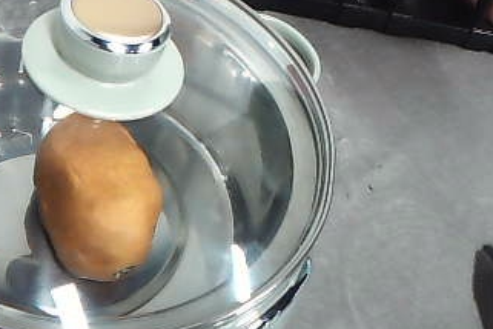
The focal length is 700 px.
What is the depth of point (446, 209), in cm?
55.7
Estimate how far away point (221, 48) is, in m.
0.41
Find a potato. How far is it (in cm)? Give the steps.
Pixel: (97, 186)
Opposite edges: (62, 121), (130, 269)
Size in the image = sqrt((130 - 62)^2 + (269 - 121)^2) = 163 px
True size ≈ 8.3 cm
Distance from the camera = focal length * true size / size in the image = 700 * 8.3 / 163 = 35.6 cm
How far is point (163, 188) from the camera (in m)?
0.43
